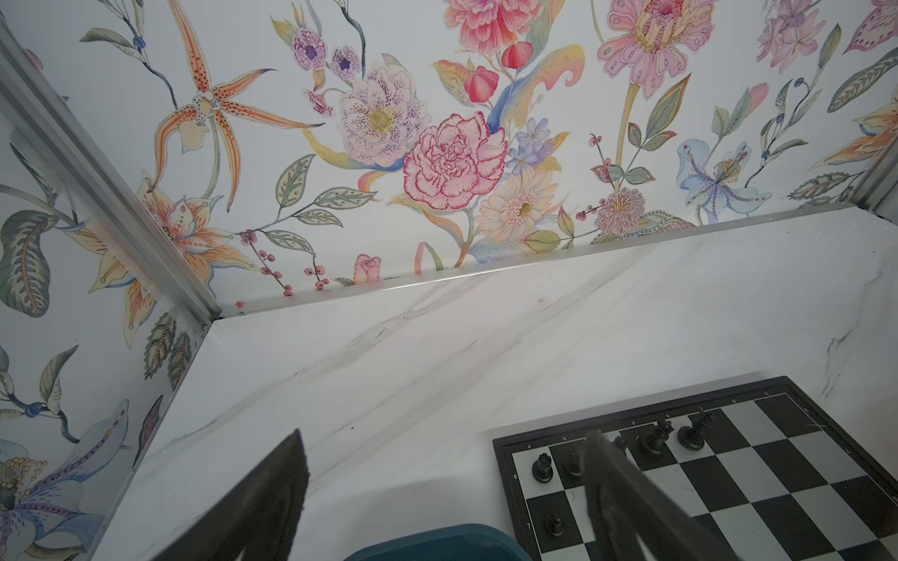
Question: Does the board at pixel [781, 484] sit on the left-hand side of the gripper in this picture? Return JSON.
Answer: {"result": false}

